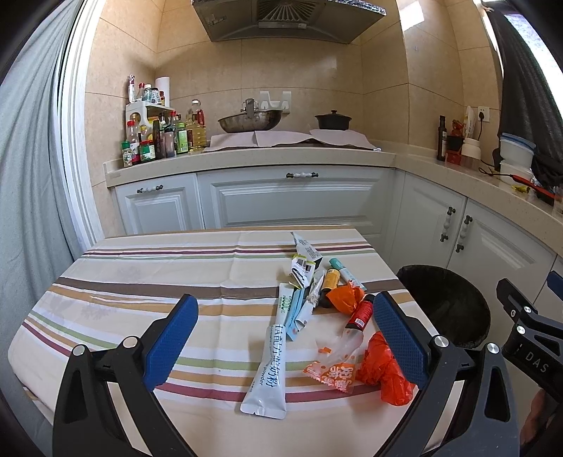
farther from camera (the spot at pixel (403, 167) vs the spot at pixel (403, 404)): the spot at pixel (403, 167)
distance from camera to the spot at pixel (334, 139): 785 mm
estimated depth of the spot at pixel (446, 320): 416 mm
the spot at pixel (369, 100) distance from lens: 1046 mm
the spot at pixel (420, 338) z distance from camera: 68 mm
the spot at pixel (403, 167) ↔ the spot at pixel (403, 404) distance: 807 mm
